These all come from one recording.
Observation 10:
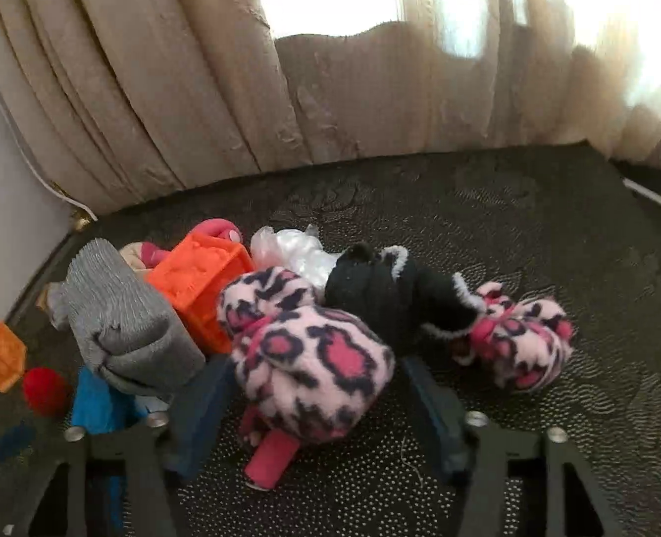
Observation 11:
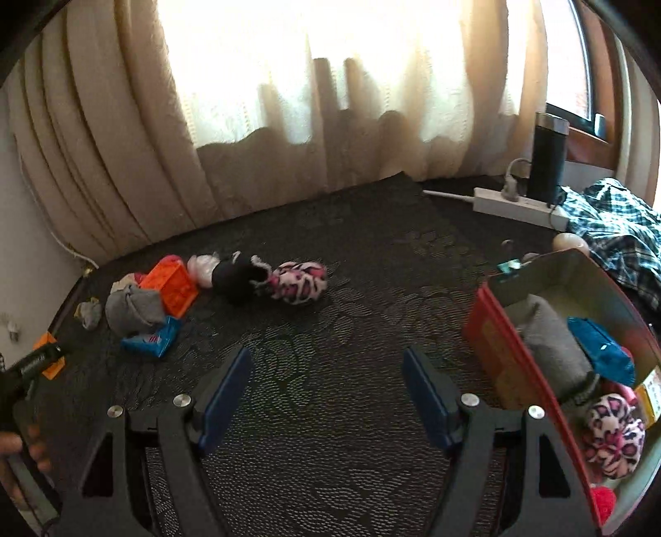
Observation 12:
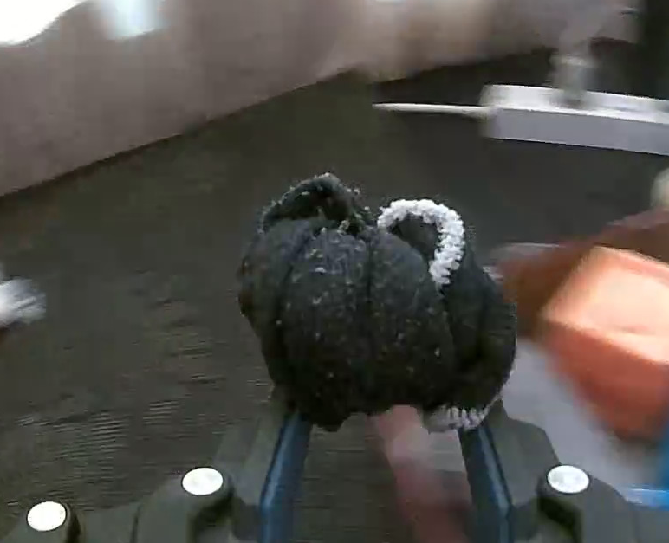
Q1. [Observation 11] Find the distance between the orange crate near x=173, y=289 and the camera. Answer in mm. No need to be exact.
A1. The camera depth at the orange crate near x=173, y=289 is 266 millimetres.

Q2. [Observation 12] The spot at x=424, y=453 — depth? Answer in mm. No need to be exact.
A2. The range from the camera to the spot at x=424, y=453 is 161 millimetres.

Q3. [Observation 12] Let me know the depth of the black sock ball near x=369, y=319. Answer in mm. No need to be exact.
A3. The z-distance from the camera to the black sock ball near x=369, y=319 is 100 millimetres.

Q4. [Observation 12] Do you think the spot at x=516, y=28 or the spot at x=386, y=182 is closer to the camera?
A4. Of the spot at x=516, y=28 and the spot at x=386, y=182, the lower depth value goes to the spot at x=386, y=182.

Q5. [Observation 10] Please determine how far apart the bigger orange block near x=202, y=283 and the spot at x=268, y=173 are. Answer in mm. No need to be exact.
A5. Between the bigger orange block near x=202, y=283 and the spot at x=268, y=173, the distance is 242 millimetres.

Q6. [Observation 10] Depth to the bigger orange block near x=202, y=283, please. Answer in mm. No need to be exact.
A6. The distance between the lens and the bigger orange block near x=202, y=283 is 149 millimetres.

